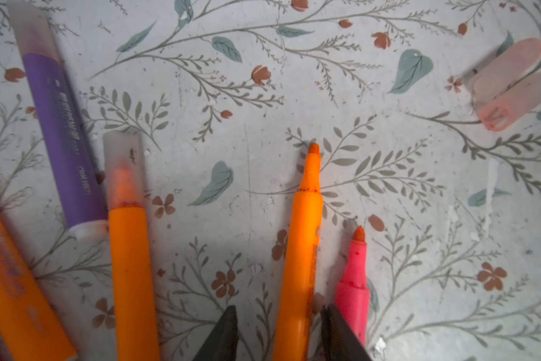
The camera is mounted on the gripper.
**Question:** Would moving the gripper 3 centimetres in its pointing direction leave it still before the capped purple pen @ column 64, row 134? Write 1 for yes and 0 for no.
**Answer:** 1

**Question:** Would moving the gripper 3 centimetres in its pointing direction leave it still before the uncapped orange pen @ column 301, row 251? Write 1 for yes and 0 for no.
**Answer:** 0

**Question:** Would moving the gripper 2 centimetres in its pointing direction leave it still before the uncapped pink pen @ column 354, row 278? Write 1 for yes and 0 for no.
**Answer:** 0

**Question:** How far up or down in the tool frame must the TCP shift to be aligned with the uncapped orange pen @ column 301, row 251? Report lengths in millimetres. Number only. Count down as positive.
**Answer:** -22

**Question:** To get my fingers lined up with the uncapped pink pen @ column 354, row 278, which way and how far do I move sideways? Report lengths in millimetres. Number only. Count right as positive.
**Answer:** 34

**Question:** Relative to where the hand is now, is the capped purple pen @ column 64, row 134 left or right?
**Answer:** left

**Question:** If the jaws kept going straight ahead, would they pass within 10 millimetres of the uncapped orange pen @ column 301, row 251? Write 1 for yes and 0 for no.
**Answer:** 0

